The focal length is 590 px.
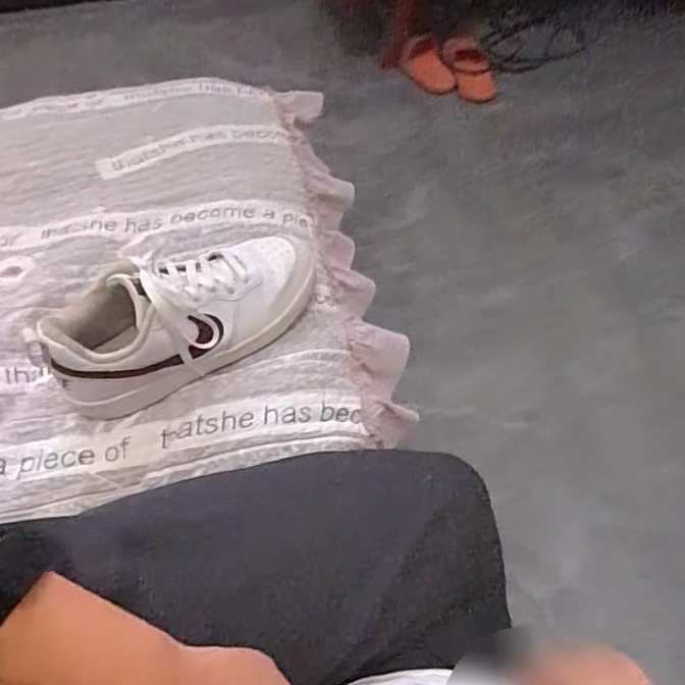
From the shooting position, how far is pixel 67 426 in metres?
0.494

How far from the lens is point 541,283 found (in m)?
1.140

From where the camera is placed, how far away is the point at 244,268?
525 millimetres

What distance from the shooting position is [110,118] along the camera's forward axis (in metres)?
0.709

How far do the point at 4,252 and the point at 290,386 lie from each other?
0.341 meters

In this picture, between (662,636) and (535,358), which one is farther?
(535,358)

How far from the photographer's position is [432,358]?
1072 millimetres

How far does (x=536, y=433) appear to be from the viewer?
980 millimetres

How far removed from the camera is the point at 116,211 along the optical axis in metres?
0.634

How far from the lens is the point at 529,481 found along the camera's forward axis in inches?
36.58

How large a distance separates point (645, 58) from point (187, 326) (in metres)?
1.293

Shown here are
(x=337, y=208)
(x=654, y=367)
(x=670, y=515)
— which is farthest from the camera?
(x=654, y=367)

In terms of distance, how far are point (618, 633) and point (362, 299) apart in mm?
599

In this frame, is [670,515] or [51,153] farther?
[670,515]

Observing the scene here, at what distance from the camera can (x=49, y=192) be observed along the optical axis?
0.653 meters

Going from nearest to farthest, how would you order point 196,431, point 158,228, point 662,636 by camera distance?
point 196,431, point 158,228, point 662,636

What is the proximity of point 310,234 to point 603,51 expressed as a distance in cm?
106.2

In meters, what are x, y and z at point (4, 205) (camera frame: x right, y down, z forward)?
(-0.369, -0.150, 0.646)

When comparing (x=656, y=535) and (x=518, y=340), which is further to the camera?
(x=518, y=340)

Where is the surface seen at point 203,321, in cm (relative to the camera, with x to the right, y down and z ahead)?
(-11.4, -1.7, 48.4)

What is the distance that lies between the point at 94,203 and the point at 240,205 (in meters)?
0.157

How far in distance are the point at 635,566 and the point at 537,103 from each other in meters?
1.044

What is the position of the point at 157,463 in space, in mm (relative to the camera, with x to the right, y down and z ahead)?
(-150, 98, 481)
